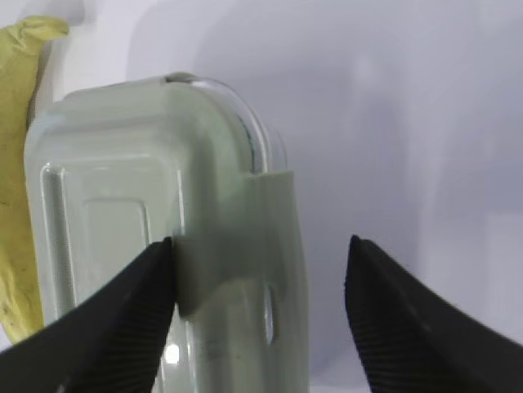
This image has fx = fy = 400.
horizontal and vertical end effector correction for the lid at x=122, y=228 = 4 cm to the left / 1 cm up
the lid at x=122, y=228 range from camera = 13 cm
